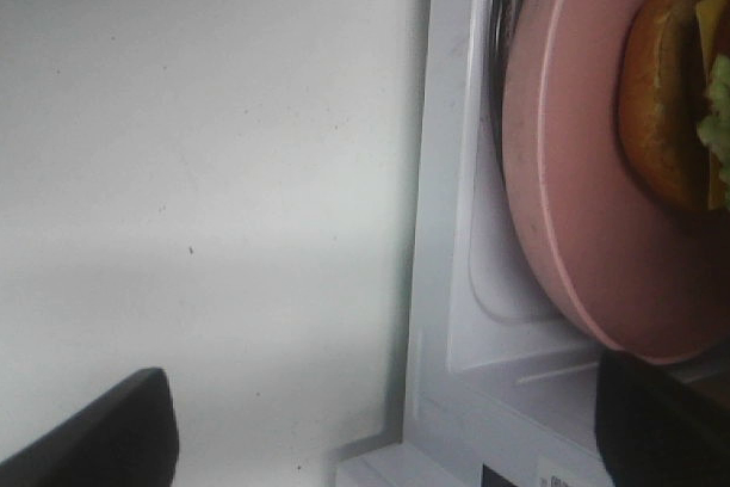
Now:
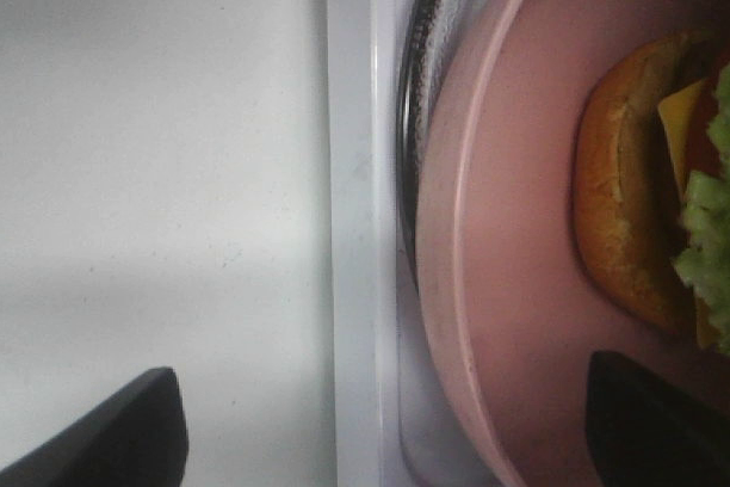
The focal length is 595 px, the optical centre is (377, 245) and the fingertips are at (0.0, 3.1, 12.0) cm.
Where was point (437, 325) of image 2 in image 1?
[516, 154]
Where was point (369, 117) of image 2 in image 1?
[469, 1]
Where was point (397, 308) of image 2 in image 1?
[477, 163]
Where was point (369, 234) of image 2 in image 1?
[460, 100]
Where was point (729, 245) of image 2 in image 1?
out of view
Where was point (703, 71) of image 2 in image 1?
out of view
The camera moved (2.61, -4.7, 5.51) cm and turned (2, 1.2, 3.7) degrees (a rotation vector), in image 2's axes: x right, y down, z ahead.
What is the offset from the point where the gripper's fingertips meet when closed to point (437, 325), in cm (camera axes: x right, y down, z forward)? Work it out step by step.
In image 1: (516, 154)
Lens distortion: small
Without the rotation = (516, 154) rotated by (-2, -1.2, -3.7) degrees = (497, 167)
Shift in y = 167 - 325 = -158 px
Pixels from centre = 167 - 245 = -78 px
Depth = (focal length * move down - pixels from centre * move ahead) / shift = (595 * (-4.7) - (-78) * 5.51) / (-158) = (-2796.5 - (-429.78)) / (-158) = -2366.72 / (-158) = 15.0 cm
Right of the camera = (x - centre x) * depth / focal length = (437 - 377) * 15.0 / 595 = 1.5 cm
Down from the camera = (y - centre y) * depth / focal length = (325 - 245) * 15.0 / 595 = 2.0 cm
From the fingertips = (right, down, depth) - fingertips = (1.5, 2.0, 15.0) - (0.0, 3.1, 12.0) = (1.5, -1.1, 3.0) cm
Is that point where the fingertips would close? no
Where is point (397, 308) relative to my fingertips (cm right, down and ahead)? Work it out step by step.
In image 1: (477, 163)
Lens distortion: small
Without the rotation = (477, 163) rotated by (-2, -1.2, -3.7) degrees = (459, 178)
Shift in y = 178 - 308 = -130 px
Pixels from centre = 178 - 245 = -67 px
Depth = (focal length * move down - pixels from centre * move ahead) / shift = (595 * (-4.7) - (-67) * 5.51) / (-130) = (-2796.5 - (-369.17)) / (-130) = -2427.33 / (-130) = 18.7 cm
Right of the camera = (x - centre x) * depth / focal length = (397 - 377) * 18.7 / 595 = 0.6 cm
Down from the camera = (y - centre y) * depth / focal length = (308 - 245) * 18.7 / 595 = 2.0 cm
From the fingertips = (right, down, depth) - fingertips = (0.6, 2.0, 18.7) - (0.0, 3.1, 12.0) = (0.6, -1.1, 6.7) cm
Is that point where the fingertips would close? no
